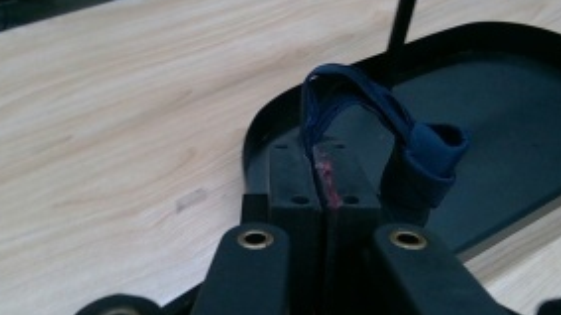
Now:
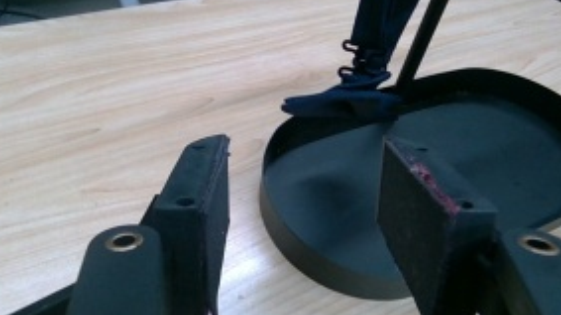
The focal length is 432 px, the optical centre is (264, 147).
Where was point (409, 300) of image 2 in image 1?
hidden
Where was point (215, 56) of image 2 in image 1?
[192, 45]
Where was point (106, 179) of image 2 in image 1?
[78, 189]
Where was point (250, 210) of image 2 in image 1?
[234, 207]
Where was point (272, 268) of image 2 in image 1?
hidden
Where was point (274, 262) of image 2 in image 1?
hidden
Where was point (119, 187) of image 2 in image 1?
[93, 196]
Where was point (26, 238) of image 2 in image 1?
out of view
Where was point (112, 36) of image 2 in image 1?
[83, 37]
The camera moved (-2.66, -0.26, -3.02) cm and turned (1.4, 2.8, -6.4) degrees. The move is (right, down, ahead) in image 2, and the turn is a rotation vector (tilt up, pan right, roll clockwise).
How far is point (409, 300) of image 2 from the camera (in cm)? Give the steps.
Same point in image 1: hidden, so can't triangulate
Depth by eye ~ 27.0 cm
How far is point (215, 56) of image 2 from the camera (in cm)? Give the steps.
Same point in image 1: (192, 45)
Lens distortion: small
With the camera's turn undone = (192, 45) rotated by (-1.4, -2.8, 6.4) degrees = (182, 47)
Parallax in x = 182 - 215 = -33 px
Pixels from centre = 182 - 264 = -82 px
Depth = (focal length * move right - pixels from centre * move ahead) / parallax = (432 * (-2.66) - (-82) * (-3.02)) / (-33) = (-1149.12 - 247.64) / (-33) = -1396.76 / (-33) = 42.3 cm
